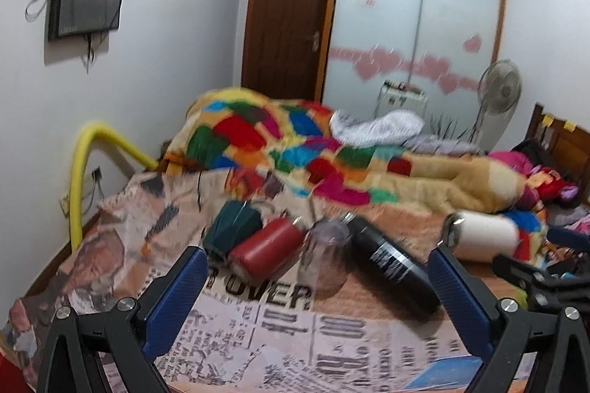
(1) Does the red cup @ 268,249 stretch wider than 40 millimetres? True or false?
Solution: true
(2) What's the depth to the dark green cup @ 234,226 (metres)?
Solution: approx. 0.359 metres
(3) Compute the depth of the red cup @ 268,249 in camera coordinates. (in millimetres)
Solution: approx. 345 millimetres
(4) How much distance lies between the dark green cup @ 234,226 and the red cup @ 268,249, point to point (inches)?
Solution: approx. 2.4 inches
